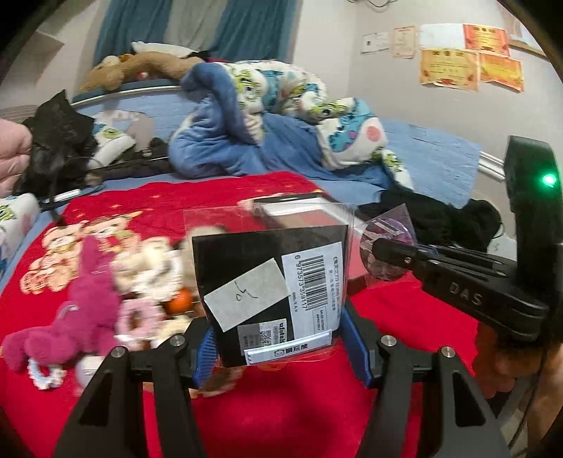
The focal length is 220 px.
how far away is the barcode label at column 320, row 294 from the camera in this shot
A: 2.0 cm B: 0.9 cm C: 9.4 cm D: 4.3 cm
C
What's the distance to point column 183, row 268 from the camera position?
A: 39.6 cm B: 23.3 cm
B
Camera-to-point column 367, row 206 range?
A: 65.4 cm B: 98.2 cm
A
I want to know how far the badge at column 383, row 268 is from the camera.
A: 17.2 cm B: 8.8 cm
A
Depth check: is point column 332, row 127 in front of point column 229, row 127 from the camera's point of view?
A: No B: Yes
A
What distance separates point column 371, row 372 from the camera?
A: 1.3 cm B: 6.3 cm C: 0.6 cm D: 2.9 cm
B
